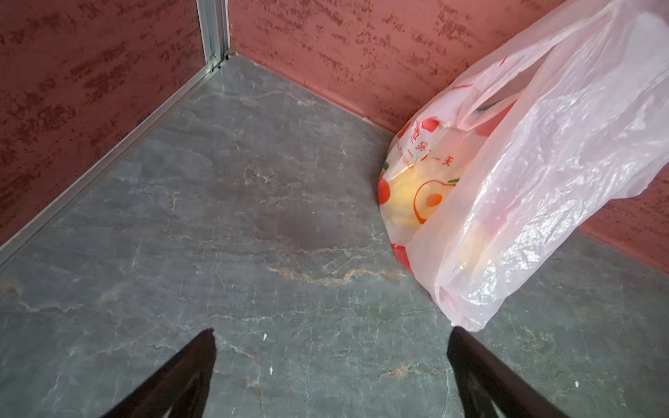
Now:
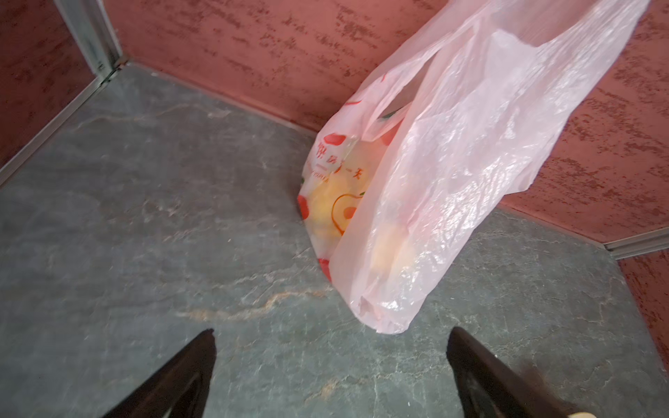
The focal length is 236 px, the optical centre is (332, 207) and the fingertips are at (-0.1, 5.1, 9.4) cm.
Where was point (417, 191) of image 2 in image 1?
[522, 177]
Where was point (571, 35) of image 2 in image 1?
out of view
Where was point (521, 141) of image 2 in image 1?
[646, 136]
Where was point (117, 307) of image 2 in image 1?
[222, 252]
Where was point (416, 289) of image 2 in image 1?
[500, 285]
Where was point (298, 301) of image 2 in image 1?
[373, 280]
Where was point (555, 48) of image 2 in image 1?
out of view
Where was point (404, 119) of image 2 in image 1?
[514, 105]
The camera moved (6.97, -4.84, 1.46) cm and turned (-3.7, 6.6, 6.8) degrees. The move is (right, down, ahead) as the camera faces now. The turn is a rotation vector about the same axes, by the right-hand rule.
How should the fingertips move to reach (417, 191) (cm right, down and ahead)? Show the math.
In image 1: (522, 177)
Lens distortion: small
Without the rotation = (522, 177) rotated by (3.7, -6.6, -6.8) degrees = (478, 145)
Shift in x = 478 − 417 = 61 px
Pixels from centre = 478 − 332 = 146 px
Depth = (focal length × move right − pixels from centre × move ahead) / shift = (236 × 6.97 − 146 × 1.46) / 61 = (1644.92 − 213.16) / 61 = 1431.76 / 61 = 23.5 cm
Right of the camera = (x − centre x) × depth / focal length = (417 − 332) × 23.5 / 236 = 8.5 cm
Down from the camera = (y − centre y) × depth / focal length = (191 − 207) × 23.5 / 236 = -1.6 cm
From the fingertips = (right, down, depth) − fingertips = (8.5, -1.6, 23.5) − (-0.1, 5.1, 9.4) = (8.6, -6.7, 14.1) cm
Would closing now pinch that exact spot? no
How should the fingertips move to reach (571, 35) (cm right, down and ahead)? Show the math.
In image 1: out of view, so can't triangulate
Depth ≈ 17.1 cm
Right of the camera ≈ 17.4 cm
Down from the camera ≈ -11.7 cm
From the fingertips = (right, down, depth) − fingertips = (17.4, -11.7, 17.1) − (-0.1, 5.1, 9.4) = (17.5, -16.8, 7.7) cm
Would closing now pinch that exact spot? no
